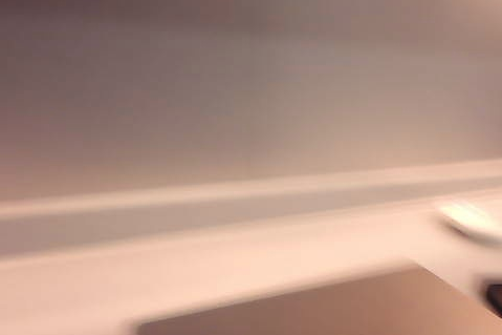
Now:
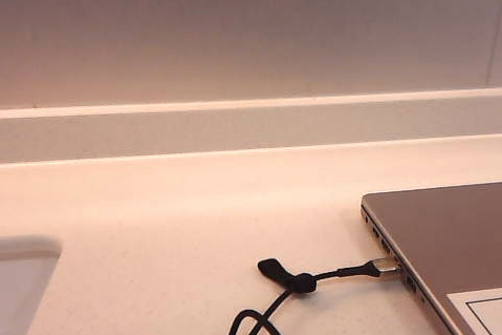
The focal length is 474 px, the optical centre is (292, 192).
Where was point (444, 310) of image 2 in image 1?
out of view
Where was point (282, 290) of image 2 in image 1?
out of view
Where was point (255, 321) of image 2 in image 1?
out of view
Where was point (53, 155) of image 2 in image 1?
out of view
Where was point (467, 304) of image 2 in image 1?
out of view
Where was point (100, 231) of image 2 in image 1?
out of view
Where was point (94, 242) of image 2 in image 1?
out of view
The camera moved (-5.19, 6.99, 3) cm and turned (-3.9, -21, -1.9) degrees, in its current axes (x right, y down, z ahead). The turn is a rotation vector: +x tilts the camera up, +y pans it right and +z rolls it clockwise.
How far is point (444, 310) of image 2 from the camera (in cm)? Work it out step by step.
Same point in image 1: out of view, so can't triangulate
Depth by eye ≈ 25.7 cm
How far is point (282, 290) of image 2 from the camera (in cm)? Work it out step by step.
Same point in image 1: out of view, so can't triangulate
Depth by eye ≈ 30.4 cm
